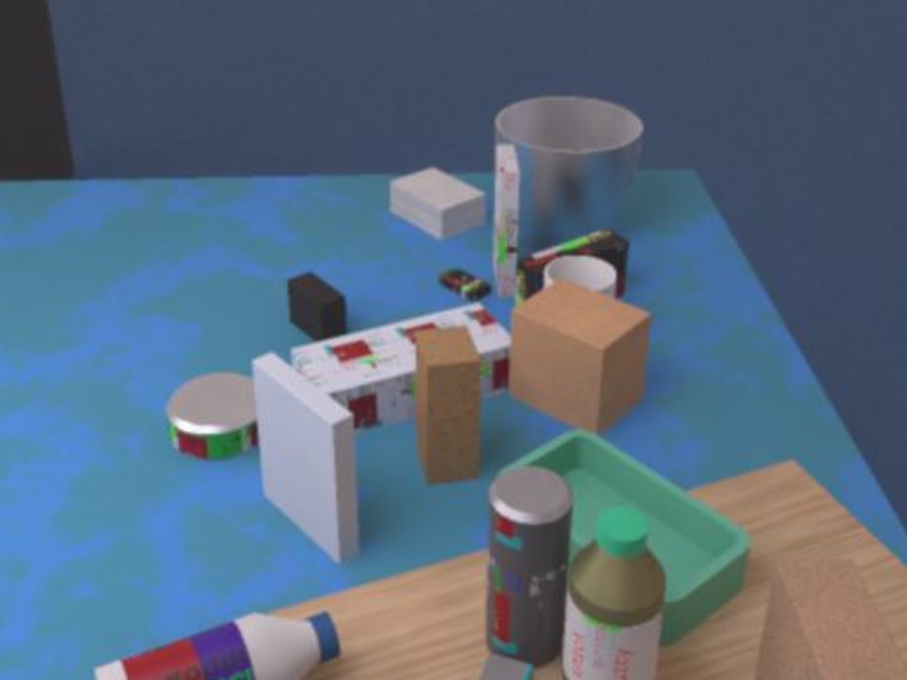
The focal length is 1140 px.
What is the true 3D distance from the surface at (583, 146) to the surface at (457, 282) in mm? Roughly 266 mm
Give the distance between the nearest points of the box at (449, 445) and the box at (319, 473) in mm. Roughly 88 mm
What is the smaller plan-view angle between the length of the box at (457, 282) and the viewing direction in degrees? Roughly 44 deg
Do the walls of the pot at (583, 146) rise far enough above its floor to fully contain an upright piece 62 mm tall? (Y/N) Y
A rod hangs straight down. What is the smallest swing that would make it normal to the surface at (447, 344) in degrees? Roughly 0 deg
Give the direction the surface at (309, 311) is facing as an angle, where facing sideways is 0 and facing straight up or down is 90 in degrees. Roughly 1 deg
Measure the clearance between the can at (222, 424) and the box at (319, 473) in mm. Roughly 51 mm
